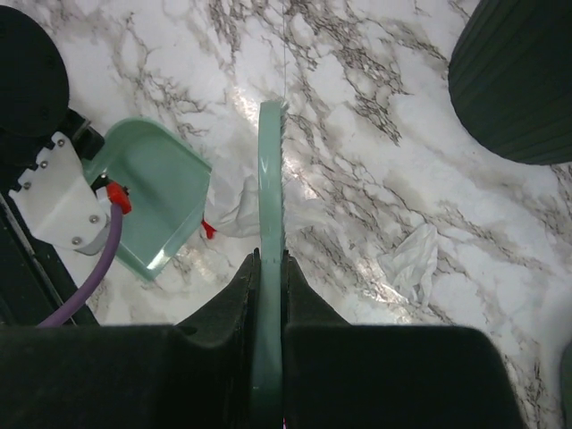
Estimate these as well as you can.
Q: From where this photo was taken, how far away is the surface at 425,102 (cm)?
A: 37.3
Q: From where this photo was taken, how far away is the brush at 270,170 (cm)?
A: 15.0
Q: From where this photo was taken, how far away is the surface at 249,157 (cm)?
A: 38.1
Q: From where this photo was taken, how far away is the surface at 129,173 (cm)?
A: 38.7
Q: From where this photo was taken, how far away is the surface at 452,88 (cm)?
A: 36.2
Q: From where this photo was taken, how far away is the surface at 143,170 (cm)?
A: 38.7
